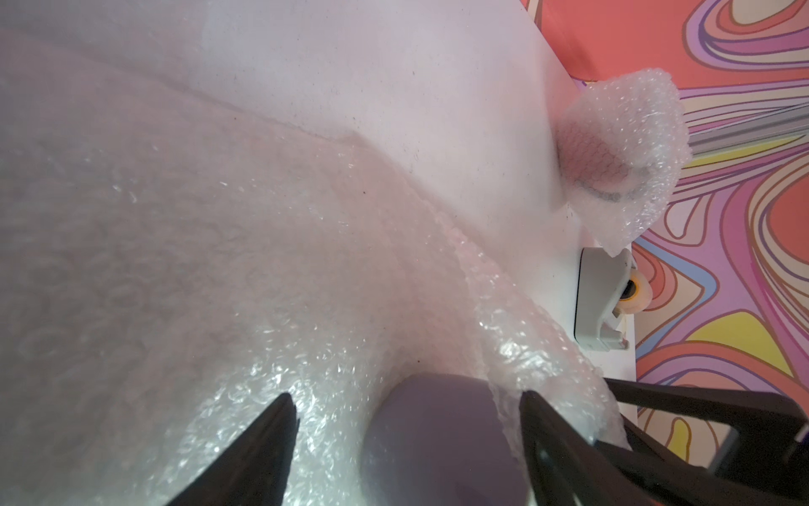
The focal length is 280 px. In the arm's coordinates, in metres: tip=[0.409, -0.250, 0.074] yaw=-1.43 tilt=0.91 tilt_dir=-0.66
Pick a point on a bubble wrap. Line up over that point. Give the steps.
Bubble wrap: pixel (622, 132)
Where the gripper would land: (328, 373)
Error right in the picture ≈ 0.258 m
Error up in the picture ≈ 0.172 m
Picture right, in the arm's axes = (cos(yaw), sin(yaw)) = (cos(-1.43), sin(-1.43)) = (0.140, -0.990)
Picture up, in the arm's axes = (-sin(yaw), cos(yaw)) = (0.990, 0.140)
Move = error right * picture right + error up * picture up = 0.258 * (0.140, -0.990) + 0.172 * (0.990, 0.140) = (0.206, -0.231) m
Target = tip + move = (0.409, -0.250) + (0.206, -0.231) = (0.615, -0.481) m
Distance to move = sqrt(0.206^2 + (-0.231)^2) = 0.310 m
Already lined up (within 0.02 m)? 0.310 >= 0.02, so no
